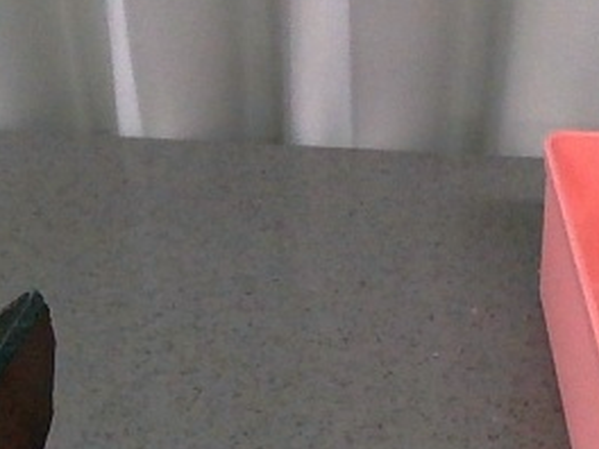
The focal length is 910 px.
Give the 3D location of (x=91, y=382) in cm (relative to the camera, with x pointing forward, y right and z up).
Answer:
(50.1, -11.1, -8.3)

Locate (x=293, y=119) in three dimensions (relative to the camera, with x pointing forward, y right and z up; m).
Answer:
(0.704, -0.004, 0.083)

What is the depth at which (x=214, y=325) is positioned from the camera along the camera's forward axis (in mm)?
534

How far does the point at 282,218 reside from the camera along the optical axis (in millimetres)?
619

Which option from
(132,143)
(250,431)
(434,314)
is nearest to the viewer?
(250,431)

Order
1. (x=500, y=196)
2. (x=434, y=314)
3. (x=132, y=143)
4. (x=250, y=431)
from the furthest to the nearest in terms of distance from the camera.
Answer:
(x=132, y=143)
(x=500, y=196)
(x=434, y=314)
(x=250, y=431)

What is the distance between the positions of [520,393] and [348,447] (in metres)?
0.097

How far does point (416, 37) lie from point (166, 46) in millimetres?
185

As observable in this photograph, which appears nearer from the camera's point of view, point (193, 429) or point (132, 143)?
point (193, 429)

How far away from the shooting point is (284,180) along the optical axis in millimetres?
659

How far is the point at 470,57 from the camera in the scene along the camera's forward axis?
0.665 meters

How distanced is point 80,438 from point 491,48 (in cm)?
39.1

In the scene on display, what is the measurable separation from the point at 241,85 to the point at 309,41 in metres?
0.083

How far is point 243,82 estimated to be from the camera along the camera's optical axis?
711 mm

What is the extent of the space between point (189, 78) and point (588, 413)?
1.365 feet

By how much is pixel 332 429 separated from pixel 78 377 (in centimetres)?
14.2

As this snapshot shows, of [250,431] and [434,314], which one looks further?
[434,314]

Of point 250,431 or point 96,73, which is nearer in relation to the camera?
point 250,431

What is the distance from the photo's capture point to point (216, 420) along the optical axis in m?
0.475

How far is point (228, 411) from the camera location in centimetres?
48.1

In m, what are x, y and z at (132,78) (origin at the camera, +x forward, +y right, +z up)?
(0.678, -0.125, 0.111)

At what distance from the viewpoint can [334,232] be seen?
23.80 inches

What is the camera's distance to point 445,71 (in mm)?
668
